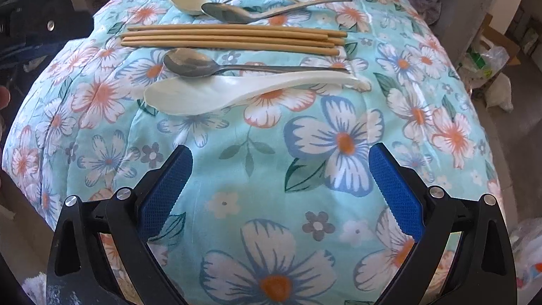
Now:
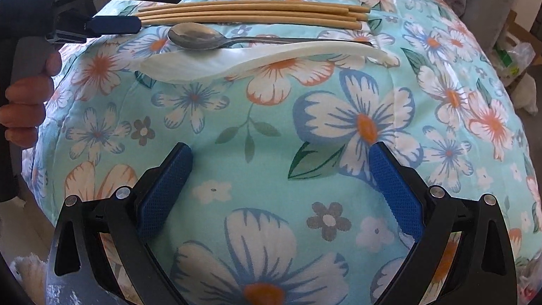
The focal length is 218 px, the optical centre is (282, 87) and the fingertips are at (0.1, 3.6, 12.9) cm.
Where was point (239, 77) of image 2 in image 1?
[235, 105]
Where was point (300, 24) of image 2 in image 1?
[284, 51]
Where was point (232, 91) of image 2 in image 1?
[230, 115]
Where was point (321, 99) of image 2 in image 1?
[306, 123]
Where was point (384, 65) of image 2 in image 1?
[358, 90]
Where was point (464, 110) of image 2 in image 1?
[428, 126]
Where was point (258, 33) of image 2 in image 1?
[247, 60]
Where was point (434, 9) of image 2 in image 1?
[407, 25]
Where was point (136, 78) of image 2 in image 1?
[139, 107]
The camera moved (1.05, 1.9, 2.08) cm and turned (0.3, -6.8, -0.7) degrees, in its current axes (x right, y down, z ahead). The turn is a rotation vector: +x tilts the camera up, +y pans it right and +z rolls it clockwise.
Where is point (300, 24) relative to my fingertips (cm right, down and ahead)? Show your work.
Match in image 1: (284, 51)
Lens distortion: small
Corrected for the turn = (284, 51) rotated by (-0.3, 6.8, 0.7) degrees = (310, 52)
Parallax in y = 52 - 24 = 28 px
Pixels from centre = 52 - 87 = -35 px
Depth = (focal length * move down - pixels from centre * move ahead) / parallax = (218 * 1.9 - (-35) * 2.08) / 28 = (414.2 - (-72.8)) / 28 = 487 / 28 = 17.4 cm
Right of the camera ~ 1.5 cm
Down from the camera ~ -5.3 cm
From the fingertips = (right, down, depth) - fingertips = (1.5, -5.3, 17.4) - (0.1, 3.6, 12.9) = (1.4, -8.9, 4.5) cm
Between the fingers? no
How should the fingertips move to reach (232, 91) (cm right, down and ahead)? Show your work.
Match in image 1: (230, 115)
Lens distortion: small
Corrected for the turn = (230, 115) rotated by (-0.3, 6.8, 0.7) degrees = (256, 115)
Parallax in x = 256 - 232 = 24 px
Pixels from centre = 256 - 282 = -26 px
Depth = (focal length * move right - pixels from centre * move ahead) / parallax = (218 * 1.05 - (-26) * 2.08) / 24 = (228.9 - (-54.08)) / 24 = 282.98 / 24 = 11.8 cm
Right of the camera = (x - centre x) * depth / focal length = (232 - 282) * 11.8 / 218 = -2.7 cm
Down from the camera = (y - centre y) * depth / focal length = (91 - 87) * 11.8 / 218 = 0.2 cm
From the fingertips = (right, down, depth) - fingertips = (-2.7, 0.2, 11.8) - (0.1, 3.6, 12.9) = (-2.8, -3.4, -1.1) cm
Between the fingers? no
